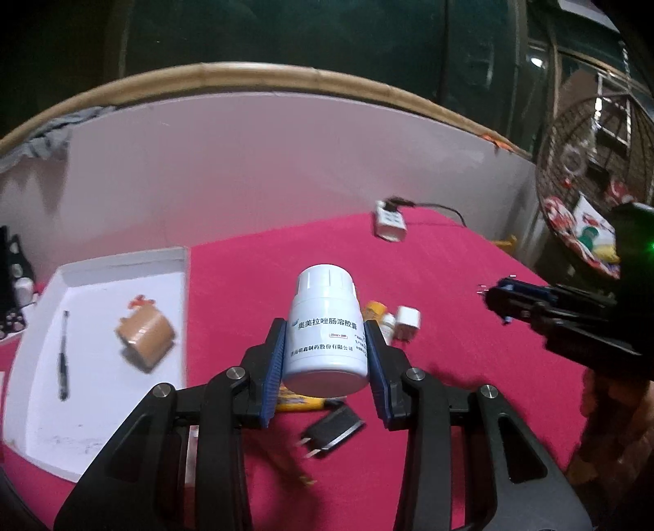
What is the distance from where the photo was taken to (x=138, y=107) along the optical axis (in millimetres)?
229

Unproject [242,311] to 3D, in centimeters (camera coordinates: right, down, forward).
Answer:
(-9.7, 5.3, 28.9)

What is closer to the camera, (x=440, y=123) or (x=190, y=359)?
(x=190, y=359)

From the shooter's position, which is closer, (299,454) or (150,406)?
(150,406)

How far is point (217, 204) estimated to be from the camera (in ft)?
1.247

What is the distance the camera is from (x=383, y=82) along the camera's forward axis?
0.605 metres

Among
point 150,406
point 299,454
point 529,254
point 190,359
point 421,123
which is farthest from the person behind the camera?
point 529,254

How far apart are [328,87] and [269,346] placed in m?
0.486

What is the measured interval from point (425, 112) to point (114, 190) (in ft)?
2.346

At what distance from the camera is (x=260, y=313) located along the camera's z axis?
0.290 meters

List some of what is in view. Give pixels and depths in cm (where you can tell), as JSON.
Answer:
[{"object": "white tray", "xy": [53, 408]}, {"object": "red tabletop", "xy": [470, 368], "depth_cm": 24.1}, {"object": "upright white pill bottle", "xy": [326, 331], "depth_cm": 9.4}]

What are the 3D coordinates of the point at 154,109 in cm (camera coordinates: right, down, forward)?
(-24.0, -22.5, 24.5)

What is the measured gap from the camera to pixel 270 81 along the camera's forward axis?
34.0cm

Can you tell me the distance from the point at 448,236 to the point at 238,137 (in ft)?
1.508

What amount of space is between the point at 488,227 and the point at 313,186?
3.392 feet

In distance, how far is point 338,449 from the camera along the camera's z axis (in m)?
0.170

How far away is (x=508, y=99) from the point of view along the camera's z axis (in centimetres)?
87.1

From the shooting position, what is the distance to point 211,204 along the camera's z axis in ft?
1.228
